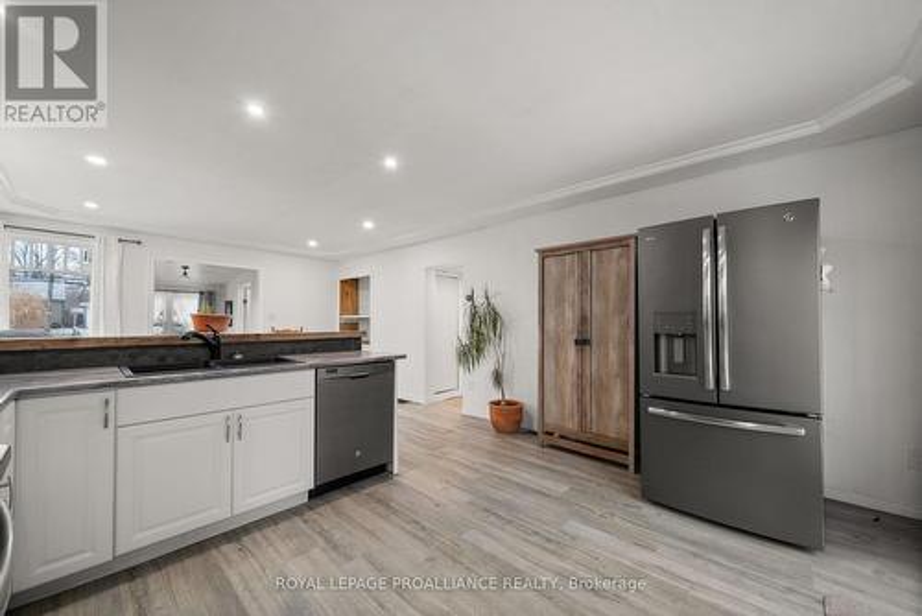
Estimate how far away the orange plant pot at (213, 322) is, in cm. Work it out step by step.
Edge pixels: (191, 320), (231, 321)
Physical size ≈ 27.6 cm
Size in pixels = sqrt((231 - 191)^2 + (321 - 320)^2) = 40 px
Focal length ≈ 360 px
Depth = focal length * physical size / size in pixels = 360 * 27.6 / 40 = 248.4 cm
